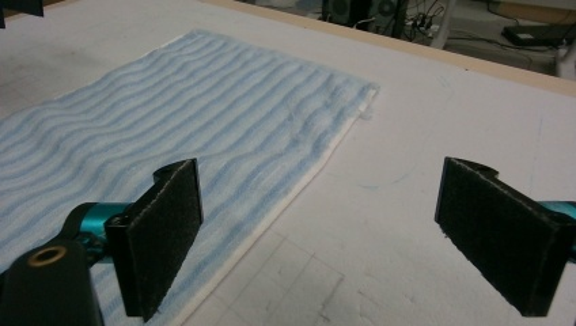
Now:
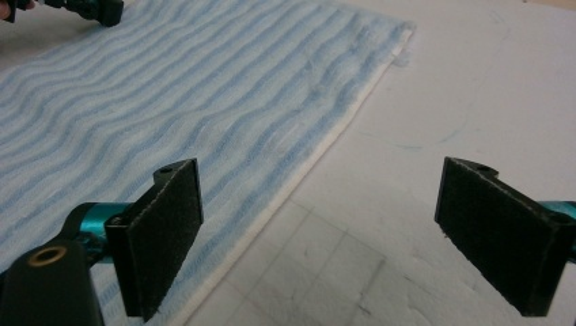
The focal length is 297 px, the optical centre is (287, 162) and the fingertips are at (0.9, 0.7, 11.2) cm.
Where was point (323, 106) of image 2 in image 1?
[302, 152]
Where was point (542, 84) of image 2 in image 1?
[476, 138]
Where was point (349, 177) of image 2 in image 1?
[319, 211]
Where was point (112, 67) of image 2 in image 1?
[120, 112]
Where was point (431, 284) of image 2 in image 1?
[378, 297]
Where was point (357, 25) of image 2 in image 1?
[332, 84]
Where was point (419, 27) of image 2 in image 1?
[381, 88]
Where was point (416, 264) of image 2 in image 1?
[367, 281]
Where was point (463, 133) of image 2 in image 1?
[412, 176]
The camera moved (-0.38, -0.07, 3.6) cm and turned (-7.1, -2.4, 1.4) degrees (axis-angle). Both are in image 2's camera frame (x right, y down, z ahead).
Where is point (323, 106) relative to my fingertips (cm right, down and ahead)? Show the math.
Same point in image 1: (302, 152)
Lens distortion: small
With the camera's turn undone = (302, 152) rotated by (7.1, 2.4, -1.4) degrees = (314, 114)
Shift in x = 314 - 323 = -9 px, too small to triangulate
Depth by eye ~ 18.7 cm
Right of the camera = (x - centre x) * depth / focal length = (323 - 287) * 18.7 / 297 = 2.3 cm
Down from the camera = (y - centre y) * depth / focal length = (106 - 162) * 18.7 / 297 = -3.5 cm
Offset = (right, down, depth) - fingertips = (2.3, -3.5, 18.7) - (0.9, 0.7, 11.2) = (1.4, -4.2, 7.5) cm
Would closing now pinch that exact spot? no
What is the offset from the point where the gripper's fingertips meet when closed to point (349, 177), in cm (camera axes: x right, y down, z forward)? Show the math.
Same point in image 1: (319, 211)
Lens distortion: small
With the camera's turn undone = (319, 211) rotated by (7.1, 2.4, -1.4) degrees = (332, 173)
Shift in x = 332 - 349 = -17 px
Pixels from centre = 332 - 287 = 45 px
Depth = (focal length * move right - pixels from centre * move ahead) / shift = (297 * (-0.38) - 45 * 3.6) / (-17) = (-112.86 - 162) / (-17) = -274.86 / (-17) = 16.2 cm
Right of the camera = (x - centre x) * depth / focal length = (349 - 287) * 16.2 / 297 = 3.4 cm
Down from the camera = (y - centre y) * depth / focal length = (177 - 162) * 16.2 / 297 = 0.8 cm
Offset = (right, down, depth) - fingertips = (3.4, 0.8, 16.2) - (0.9, 0.7, 11.2) = (2.5, 0.1, 5.0) cm
Would closing now pinch that exact spot? no
